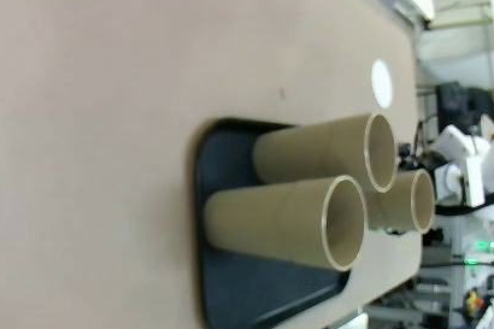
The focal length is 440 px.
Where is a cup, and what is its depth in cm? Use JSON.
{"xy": [309, 222], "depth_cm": 37.1}
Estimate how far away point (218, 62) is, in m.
0.48
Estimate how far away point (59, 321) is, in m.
0.35
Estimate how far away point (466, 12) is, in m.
3.29
